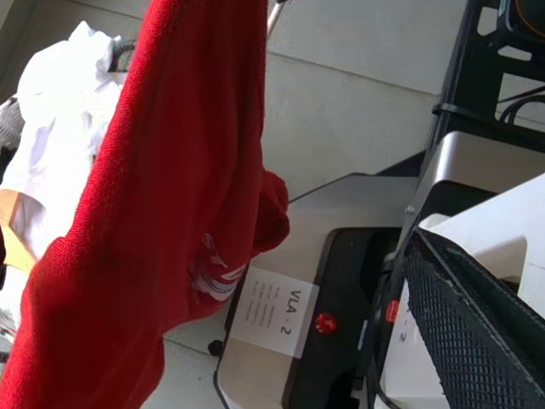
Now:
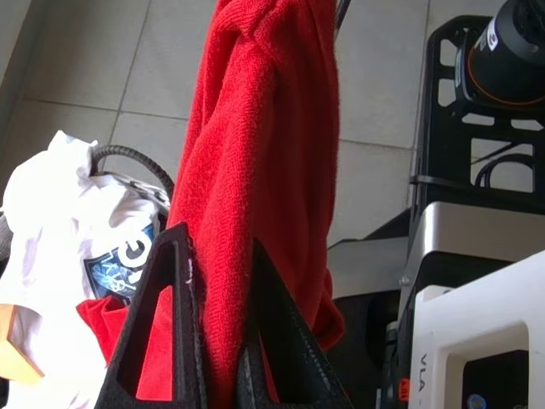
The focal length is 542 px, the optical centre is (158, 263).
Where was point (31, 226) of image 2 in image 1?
[44, 116]
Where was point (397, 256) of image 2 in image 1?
[407, 193]
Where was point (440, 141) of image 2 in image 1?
[472, 71]
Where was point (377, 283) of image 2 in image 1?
[382, 218]
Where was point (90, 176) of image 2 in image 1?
[109, 71]
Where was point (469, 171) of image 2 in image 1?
[495, 107]
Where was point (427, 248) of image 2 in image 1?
[438, 177]
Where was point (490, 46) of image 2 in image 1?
out of view
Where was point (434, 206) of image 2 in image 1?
[452, 136]
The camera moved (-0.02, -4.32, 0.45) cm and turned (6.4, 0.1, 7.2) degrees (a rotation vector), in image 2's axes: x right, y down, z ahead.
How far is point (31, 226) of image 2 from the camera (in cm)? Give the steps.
Match in image 1: (44, 116)
Lens distortion: small
Without the rotation = (44, 116) rotated by (-6.4, -0.1, -7.2) degrees = (32, 194)
Parallax in y = 194 - 226 = -32 px
Pixels from centre = 194 - 263 = -69 px
Depth = (focal length * move down - pixels from centre * move ahead) / parallax = (542 * (-4.32) - (-69) * 0.45) / (-32) = (-2341.44 - (-31.05)) / (-32) = -2310.39 / (-32) = 72.2 cm
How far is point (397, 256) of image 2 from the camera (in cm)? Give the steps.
Match in image 1: (407, 193)
Lens distortion: small
Without the rotation = (407, 193) rotated by (-6.4, -0.1, -7.2) degrees = (396, 224)
Parallax in y = 224 - 256 = -32 px
Pixels from centre = 224 - 263 = -39 px
Depth = (focal length * move down - pixels from centre * move ahead) / parallax = (542 * (-4.32) - (-39) * 0.45) / (-32) = (-2341.44 - (-17.55)) / (-32) = -2323.89 / (-32) = 72.6 cm
